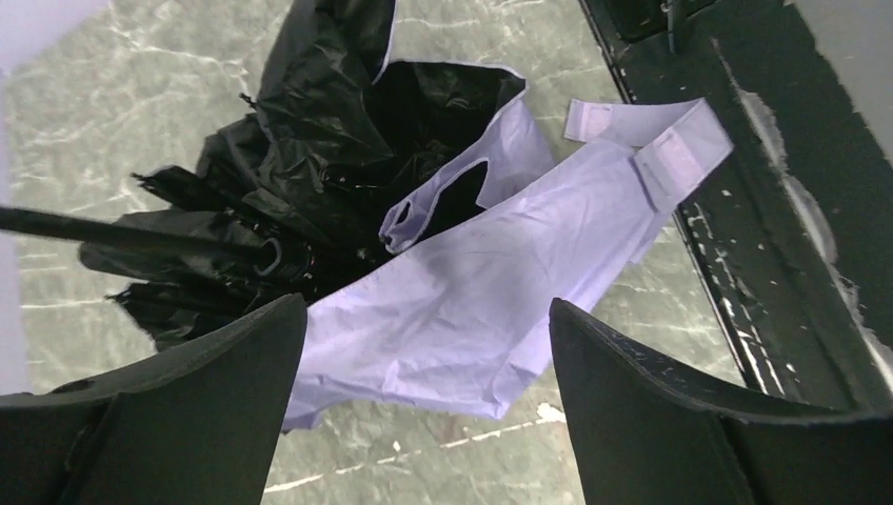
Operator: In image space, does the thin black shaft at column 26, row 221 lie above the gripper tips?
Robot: yes
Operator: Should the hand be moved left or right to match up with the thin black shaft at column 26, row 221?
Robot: left
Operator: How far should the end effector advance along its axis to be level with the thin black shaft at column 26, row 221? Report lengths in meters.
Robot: 0.020 m
